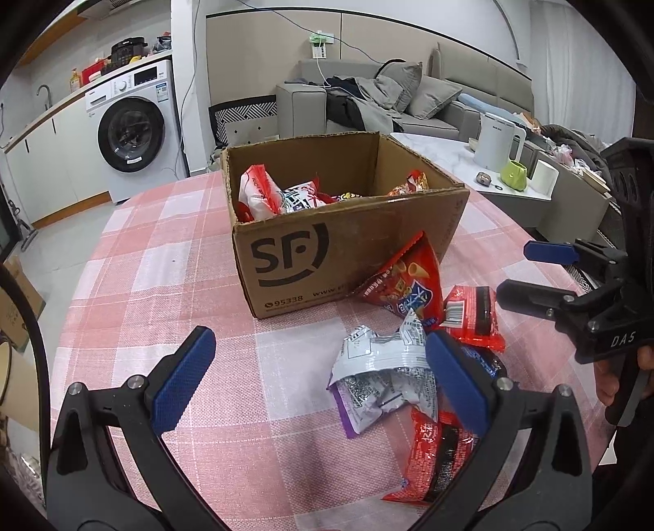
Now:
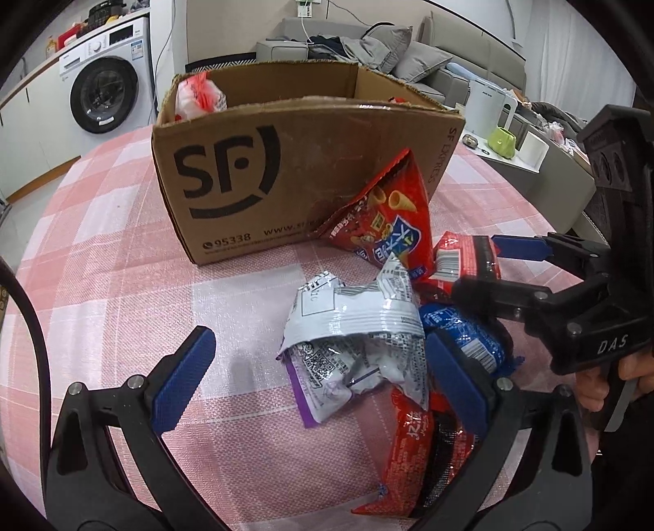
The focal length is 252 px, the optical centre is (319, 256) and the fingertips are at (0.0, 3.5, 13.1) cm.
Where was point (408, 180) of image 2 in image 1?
[423, 255]
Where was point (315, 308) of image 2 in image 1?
[357, 353]
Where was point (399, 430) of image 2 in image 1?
[416, 437]
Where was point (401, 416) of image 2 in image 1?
[418, 426]
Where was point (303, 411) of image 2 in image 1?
[346, 426]
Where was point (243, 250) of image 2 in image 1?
[295, 307]
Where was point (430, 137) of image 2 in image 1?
[441, 212]
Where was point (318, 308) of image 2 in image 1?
[359, 353]
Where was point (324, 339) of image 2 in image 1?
[363, 373]
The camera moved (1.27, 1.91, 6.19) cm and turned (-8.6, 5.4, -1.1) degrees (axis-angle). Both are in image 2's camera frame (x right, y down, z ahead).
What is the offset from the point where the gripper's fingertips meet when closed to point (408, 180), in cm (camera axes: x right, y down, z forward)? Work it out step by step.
Same point in image 1: (423, 255)
Lens distortion: too large to triangulate
Depth by eye ≈ 15.6 cm
Right of the camera ≈ 5.9 cm
Down from the camera ≈ -5.1 cm
From the fingertips = (right, down, depth) - fingertips = (5.9, -5.1, 15.6) - (0.0, 3.5, 13.1) = (5.9, -8.6, 2.5) cm
Would the fingertips close on that exact spot? no
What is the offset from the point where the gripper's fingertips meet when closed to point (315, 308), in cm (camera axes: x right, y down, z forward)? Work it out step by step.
Same point in image 1: (357, 353)
Lens distortion: too large to triangulate
Depth by eye ≈ 13.4 cm
Right of the camera = (x - centre x) · depth / focal length = (315 - 319) · 13.4 / 252 = -0.2 cm
Down from the camera = (y - centre y) · depth / focal length = (308 - 256) · 13.4 / 252 = 2.8 cm
From the fingertips = (right, down, depth) - fingertips = (-0.2, 2.8, 13.4) - (0.0, 3.5, 13.1) = (-0.2, -0.7, 0.3) cm
Would the fingertips close on that exact spot? maybe
